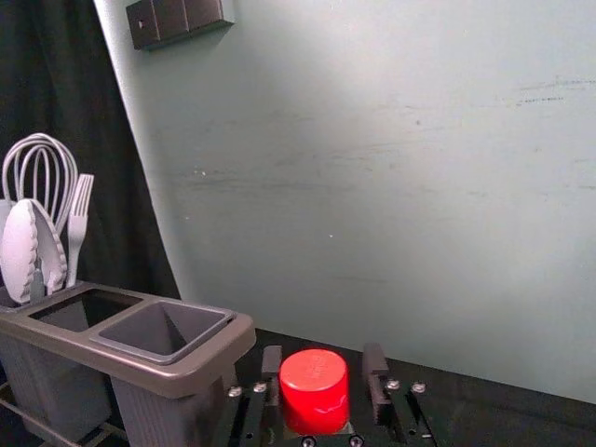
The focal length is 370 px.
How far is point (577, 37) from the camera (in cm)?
48.6
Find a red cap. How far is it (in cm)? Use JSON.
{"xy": [313, 374], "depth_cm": 14.2}
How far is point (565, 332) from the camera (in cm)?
59.0
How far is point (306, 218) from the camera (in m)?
0.769
